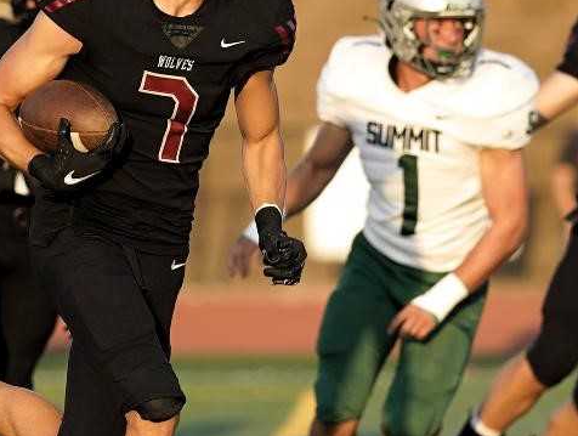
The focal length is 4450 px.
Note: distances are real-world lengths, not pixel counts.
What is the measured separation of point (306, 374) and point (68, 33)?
15558mm

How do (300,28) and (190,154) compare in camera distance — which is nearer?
(190,154)

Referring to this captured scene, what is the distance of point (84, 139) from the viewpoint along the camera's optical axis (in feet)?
30.9

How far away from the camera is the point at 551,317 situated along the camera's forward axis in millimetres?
13174

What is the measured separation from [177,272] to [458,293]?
92.0 inches

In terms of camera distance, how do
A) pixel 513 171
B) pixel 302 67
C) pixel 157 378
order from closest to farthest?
1. pixel 157 378
2. pixel 513 171
3. pixel 302 67

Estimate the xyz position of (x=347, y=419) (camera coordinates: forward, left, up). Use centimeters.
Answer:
(1229, -16, -56)

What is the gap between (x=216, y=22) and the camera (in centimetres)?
973

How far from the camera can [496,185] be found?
41.2 ft

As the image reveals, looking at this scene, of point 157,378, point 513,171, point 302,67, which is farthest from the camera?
point 302,67

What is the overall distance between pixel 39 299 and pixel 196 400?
912 centimetres

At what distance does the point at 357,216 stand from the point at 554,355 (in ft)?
78.4

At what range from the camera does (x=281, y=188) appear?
1041cm

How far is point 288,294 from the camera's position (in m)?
37.5

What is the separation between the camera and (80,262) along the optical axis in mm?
9780

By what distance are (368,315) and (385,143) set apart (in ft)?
1.61

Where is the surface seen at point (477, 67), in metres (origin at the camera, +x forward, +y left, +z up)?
(12.76, -0.54, 0.43)

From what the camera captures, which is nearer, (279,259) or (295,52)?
(279,259)

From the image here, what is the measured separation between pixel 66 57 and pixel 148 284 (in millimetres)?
541

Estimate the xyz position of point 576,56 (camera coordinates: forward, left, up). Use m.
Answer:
(13.29, -0.85, 0.48)

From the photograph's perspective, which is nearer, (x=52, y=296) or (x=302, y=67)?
(x=52, y=296)

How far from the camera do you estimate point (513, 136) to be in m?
12.5

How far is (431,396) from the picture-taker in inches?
497
